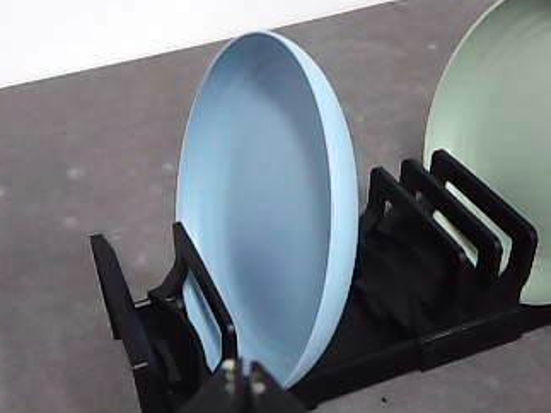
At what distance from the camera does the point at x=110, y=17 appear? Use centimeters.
From the lens, the point at x=110, y=17 is about 82.1 centimeters away.
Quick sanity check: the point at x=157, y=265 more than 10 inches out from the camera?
Yes.
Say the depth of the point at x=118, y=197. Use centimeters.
The distance from the camera to the point at x=118, y=197 is 63.3 centimeters.
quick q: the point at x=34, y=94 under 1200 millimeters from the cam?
Yes.
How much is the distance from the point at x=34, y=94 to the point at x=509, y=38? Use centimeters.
The point at x=509, y=38 lies at a distance from the point at x=34, y=94 of about 47.6 centimeters.
